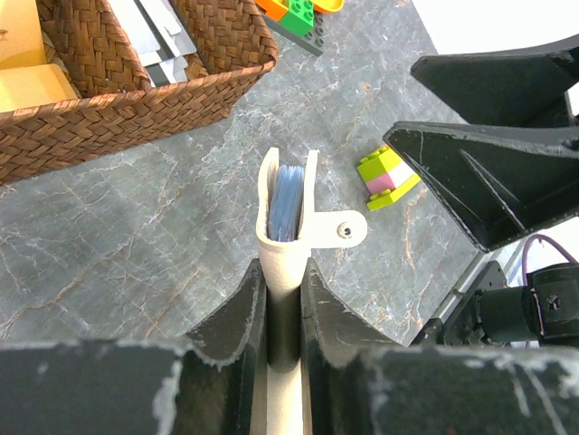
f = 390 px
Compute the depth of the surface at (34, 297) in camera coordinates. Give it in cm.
21.3 centimetres
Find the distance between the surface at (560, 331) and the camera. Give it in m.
0.377 metres
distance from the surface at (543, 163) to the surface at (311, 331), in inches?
5.9 inches
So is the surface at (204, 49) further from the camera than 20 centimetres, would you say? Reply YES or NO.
YES
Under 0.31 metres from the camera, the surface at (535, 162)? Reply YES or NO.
YES
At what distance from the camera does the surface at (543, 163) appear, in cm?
17.2 centimetres
